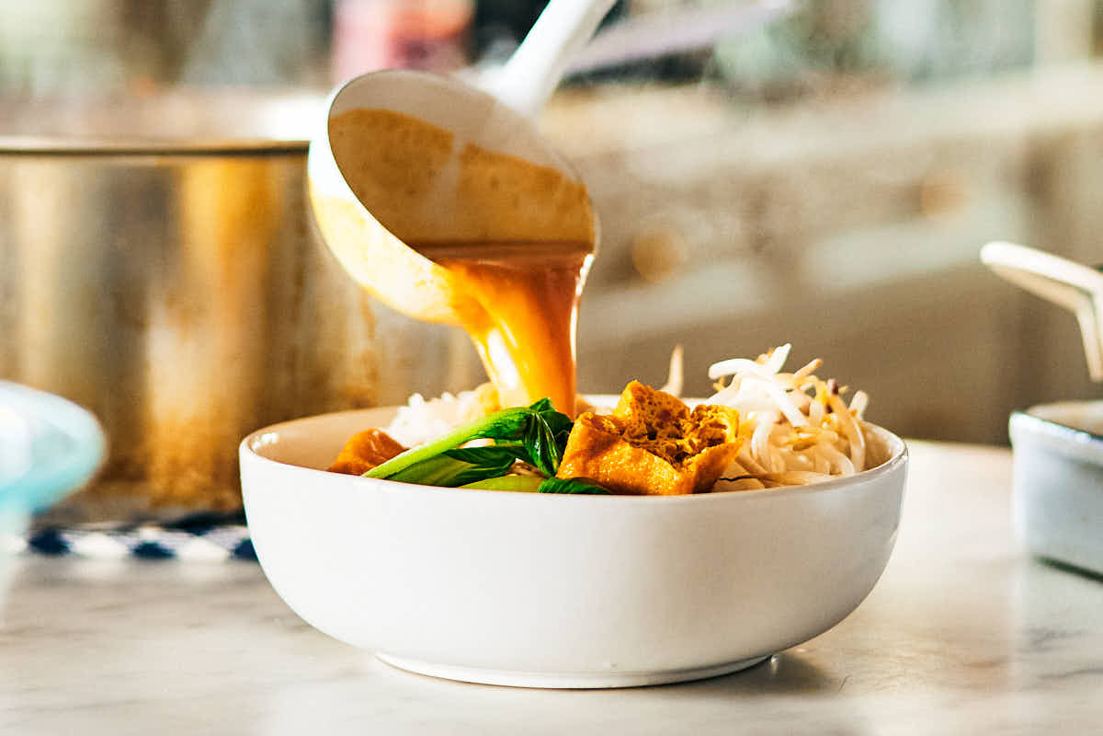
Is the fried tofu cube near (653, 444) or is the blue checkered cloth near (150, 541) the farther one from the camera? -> the blue checkered cloth
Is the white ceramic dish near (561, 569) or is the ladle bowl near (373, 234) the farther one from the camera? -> the ladle bowl
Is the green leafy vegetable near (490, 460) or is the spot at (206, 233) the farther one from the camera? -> the spot at (206, 233)
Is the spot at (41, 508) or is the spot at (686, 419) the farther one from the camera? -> the spot at (41, 508)
